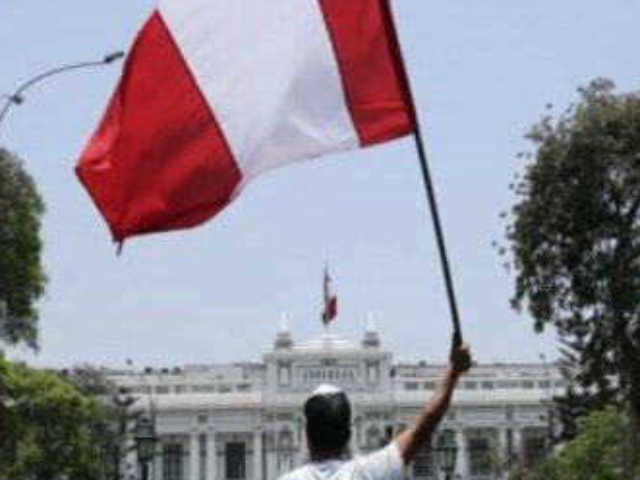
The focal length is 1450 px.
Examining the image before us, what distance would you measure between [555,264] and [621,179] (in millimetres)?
2276

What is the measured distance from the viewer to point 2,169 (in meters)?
35.5

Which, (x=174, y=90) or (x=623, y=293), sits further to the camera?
(x=623, y=293)

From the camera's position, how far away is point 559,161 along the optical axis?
1181 inches

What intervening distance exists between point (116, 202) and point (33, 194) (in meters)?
30.9

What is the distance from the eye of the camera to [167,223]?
6218 millimetres

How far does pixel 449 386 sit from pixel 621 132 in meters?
25.8

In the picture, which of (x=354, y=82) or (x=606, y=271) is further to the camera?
(x=606, y=271)

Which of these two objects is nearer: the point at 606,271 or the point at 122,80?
the point at 122,80

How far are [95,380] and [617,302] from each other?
124 ft

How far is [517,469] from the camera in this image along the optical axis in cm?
3911

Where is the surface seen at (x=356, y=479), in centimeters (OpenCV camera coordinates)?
(11, 68, 414)

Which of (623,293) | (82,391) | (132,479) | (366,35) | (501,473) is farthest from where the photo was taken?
(132,479)

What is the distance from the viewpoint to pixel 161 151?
6.30m

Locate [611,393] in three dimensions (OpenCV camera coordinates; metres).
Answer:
(6.22, 3.27, 30.75)

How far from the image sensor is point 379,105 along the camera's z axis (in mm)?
5884

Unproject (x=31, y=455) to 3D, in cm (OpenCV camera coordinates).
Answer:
(-945, 707, 4768)

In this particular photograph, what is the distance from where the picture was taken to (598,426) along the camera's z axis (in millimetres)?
49983

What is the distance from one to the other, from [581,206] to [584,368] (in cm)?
425

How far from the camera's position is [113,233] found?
20.3 feet

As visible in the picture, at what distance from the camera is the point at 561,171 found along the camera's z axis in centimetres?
3007

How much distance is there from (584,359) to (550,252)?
236cm

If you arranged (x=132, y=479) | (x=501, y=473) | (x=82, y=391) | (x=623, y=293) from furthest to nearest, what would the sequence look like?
(x=132, y=479) → (x=82, y=391) → (x=501, y=473) → (x=623, y=293)
